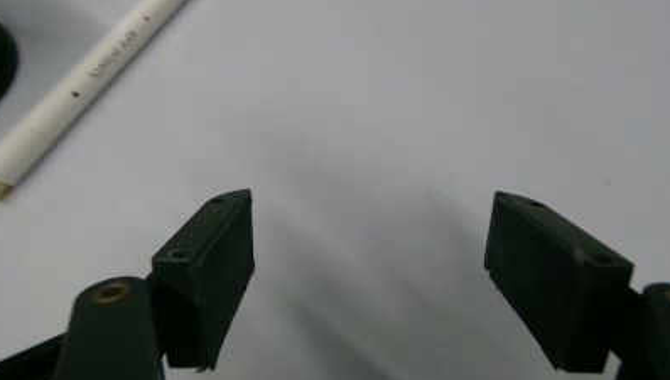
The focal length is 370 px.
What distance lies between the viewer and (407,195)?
5.51 inches

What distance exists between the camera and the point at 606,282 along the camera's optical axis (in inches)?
2.56

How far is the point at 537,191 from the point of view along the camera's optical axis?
0.14 metres

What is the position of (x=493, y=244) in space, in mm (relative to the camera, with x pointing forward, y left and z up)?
(96, -41, -14)

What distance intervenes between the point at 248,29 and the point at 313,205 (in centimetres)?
9.7

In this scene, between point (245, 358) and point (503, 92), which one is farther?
point (503, 92)

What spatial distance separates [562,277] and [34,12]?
0.24 m

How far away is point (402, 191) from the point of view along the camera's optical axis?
14.1 centimetres

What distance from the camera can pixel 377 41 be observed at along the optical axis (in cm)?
17.4

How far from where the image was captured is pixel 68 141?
146 millimetres

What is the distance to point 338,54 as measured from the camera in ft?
0.56

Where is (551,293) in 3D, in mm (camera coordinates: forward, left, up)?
(74, -44, -21)

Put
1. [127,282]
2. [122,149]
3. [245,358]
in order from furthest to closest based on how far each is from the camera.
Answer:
[122,149]
[245,358]
[127,282]

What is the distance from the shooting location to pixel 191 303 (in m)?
0.07

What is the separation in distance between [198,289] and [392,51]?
144mm

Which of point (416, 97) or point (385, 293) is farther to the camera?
point (416, 97)

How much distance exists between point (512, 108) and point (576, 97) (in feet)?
0.10

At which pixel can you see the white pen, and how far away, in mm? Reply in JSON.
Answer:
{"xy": [85, 76], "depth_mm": 148}
